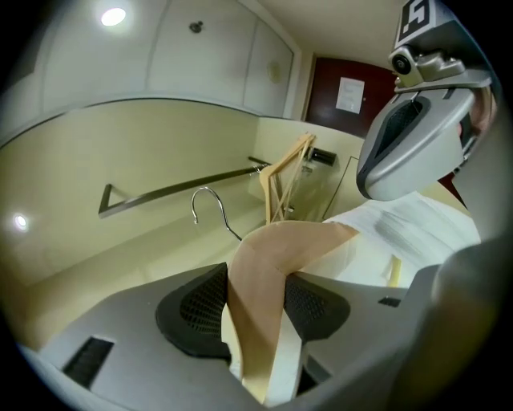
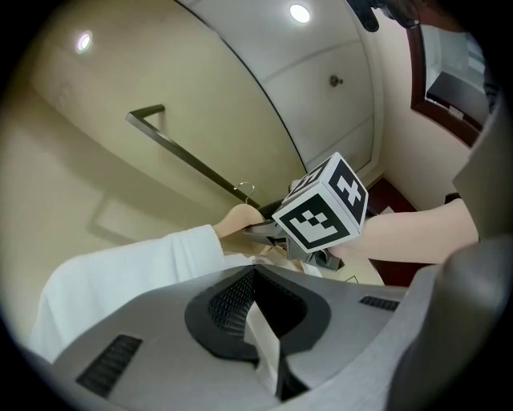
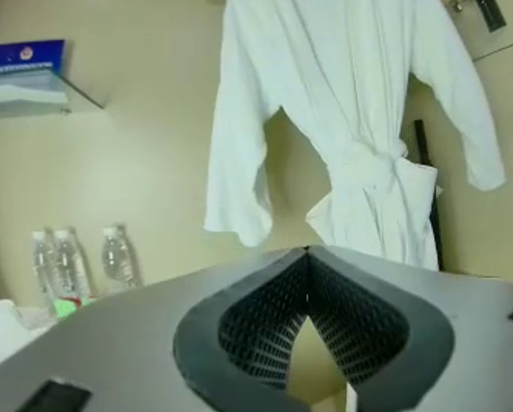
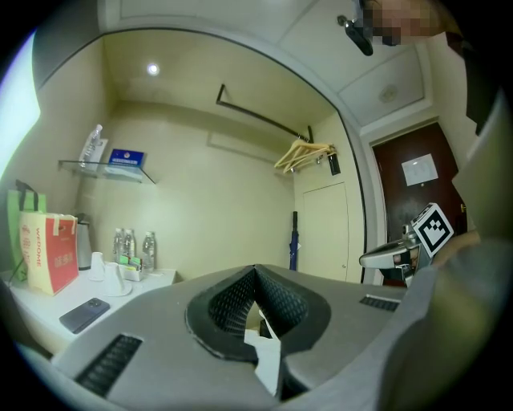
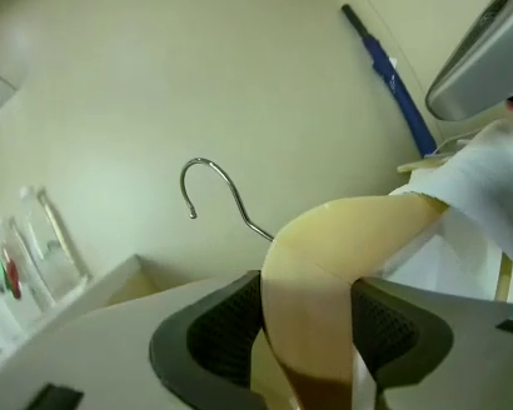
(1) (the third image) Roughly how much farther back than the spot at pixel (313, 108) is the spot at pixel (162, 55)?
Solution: 131 mm
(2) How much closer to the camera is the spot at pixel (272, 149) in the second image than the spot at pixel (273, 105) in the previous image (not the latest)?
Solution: 239 mm
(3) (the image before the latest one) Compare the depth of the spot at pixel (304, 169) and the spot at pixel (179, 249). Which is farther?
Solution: the spot at pixel (304, 169)
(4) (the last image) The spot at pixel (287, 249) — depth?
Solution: 90 mm
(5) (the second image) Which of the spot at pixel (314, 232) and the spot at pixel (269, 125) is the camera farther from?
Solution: the spot at pixel (269, 125)
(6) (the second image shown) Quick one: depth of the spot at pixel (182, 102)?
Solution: 290 mm
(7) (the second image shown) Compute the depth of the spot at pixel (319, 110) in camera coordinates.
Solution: 563 mm
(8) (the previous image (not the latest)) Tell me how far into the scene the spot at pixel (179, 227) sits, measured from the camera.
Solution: 639 mm
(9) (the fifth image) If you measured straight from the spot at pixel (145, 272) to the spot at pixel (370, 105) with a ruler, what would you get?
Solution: 734 mm
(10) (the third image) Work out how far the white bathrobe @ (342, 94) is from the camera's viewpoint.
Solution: 383 mm
